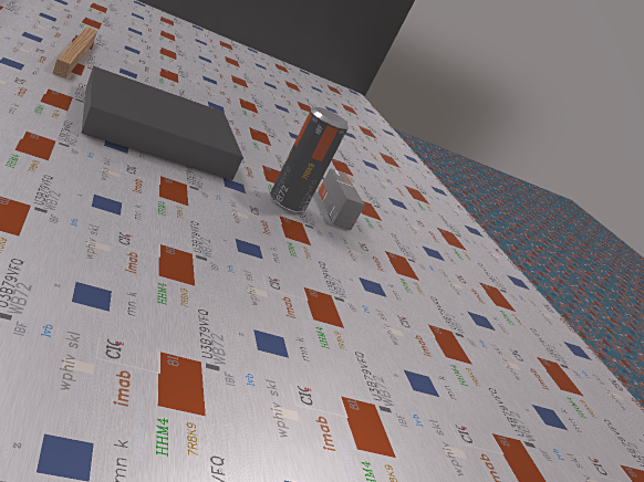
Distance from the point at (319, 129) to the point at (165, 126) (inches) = 7.6
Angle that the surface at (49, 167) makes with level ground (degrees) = 0
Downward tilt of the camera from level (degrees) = 22
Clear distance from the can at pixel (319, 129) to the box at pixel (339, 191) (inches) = 1.6
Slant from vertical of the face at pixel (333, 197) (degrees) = 0
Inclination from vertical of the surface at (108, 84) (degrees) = 90
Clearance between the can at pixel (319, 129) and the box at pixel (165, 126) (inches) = 2.1
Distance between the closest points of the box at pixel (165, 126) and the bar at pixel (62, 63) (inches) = 1.3
